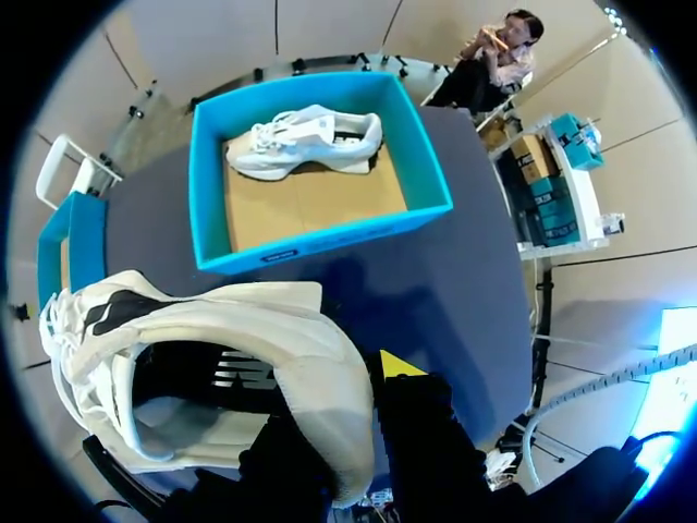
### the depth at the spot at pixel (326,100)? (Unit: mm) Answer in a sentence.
The depth of the spot at pixel (326,100) is 367 mm.

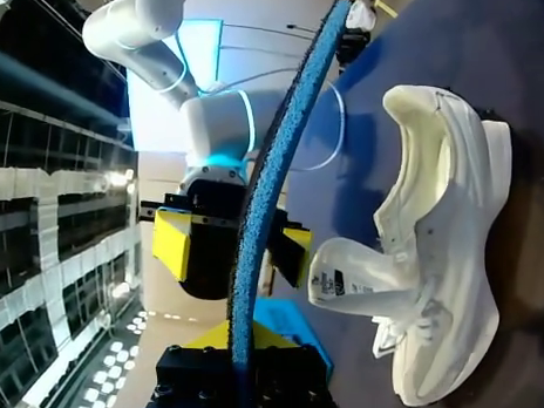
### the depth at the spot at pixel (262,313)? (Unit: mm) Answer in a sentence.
The depth of the spot at pixel (262,313) is 620 mm.

